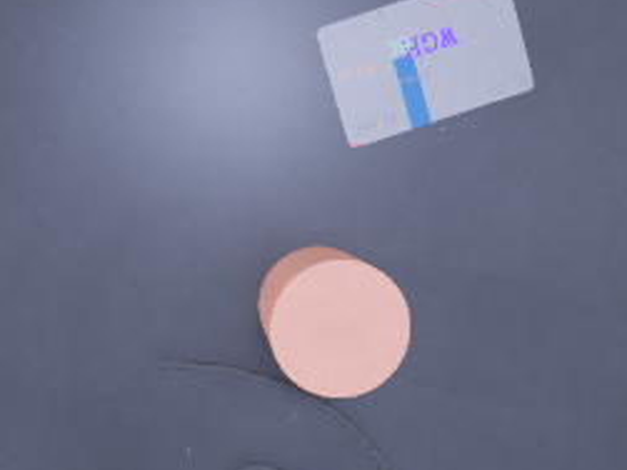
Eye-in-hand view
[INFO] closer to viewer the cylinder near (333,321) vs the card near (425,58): The cylinder.
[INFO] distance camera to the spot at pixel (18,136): 28.1cm.
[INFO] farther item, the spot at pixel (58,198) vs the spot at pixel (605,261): The spot at pixel (605,261).
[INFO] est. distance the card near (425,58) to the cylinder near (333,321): 12.8cm.
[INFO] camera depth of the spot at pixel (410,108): 30.8cm.
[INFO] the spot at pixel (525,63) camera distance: 31.4cm.
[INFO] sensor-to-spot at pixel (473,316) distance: 32.1cm.
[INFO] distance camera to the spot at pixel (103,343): 29.4cm.
